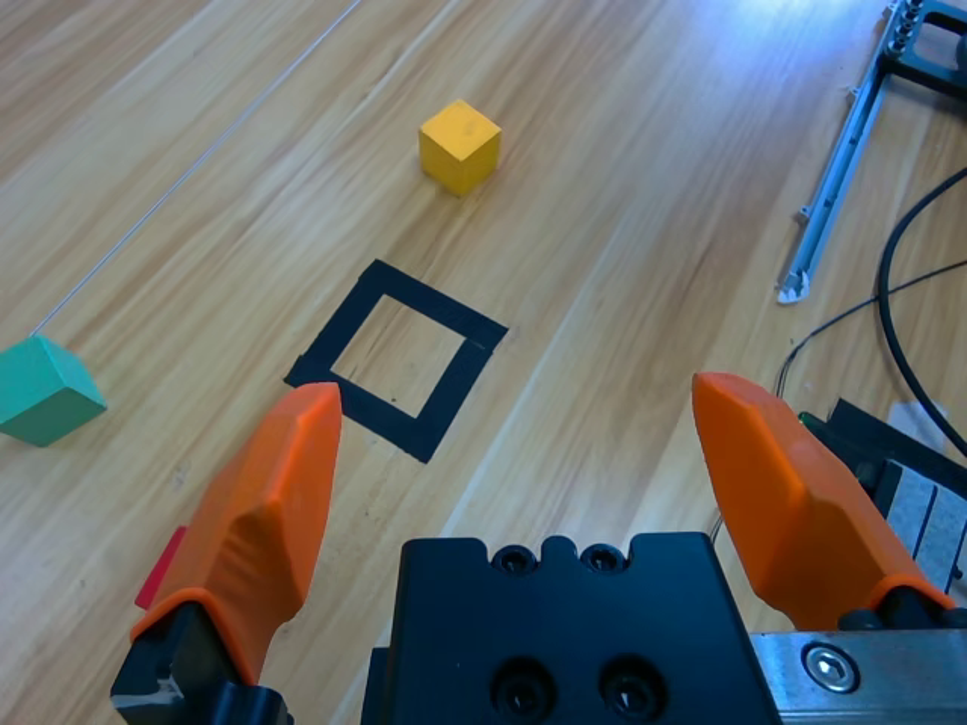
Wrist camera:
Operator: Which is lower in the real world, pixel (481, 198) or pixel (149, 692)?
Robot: pixel (481, 198)
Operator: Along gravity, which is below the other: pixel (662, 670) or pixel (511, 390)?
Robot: pixel (511, 390)
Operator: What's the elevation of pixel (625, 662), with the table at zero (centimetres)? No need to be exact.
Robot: 27
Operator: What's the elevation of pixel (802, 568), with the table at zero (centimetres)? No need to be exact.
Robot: 24
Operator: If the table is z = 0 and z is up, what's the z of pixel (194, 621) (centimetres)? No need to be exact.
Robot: 26
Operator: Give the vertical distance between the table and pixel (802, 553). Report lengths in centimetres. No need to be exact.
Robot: 25
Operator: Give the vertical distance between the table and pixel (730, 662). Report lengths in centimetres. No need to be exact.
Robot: 27
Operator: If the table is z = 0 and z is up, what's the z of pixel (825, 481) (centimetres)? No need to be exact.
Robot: 25
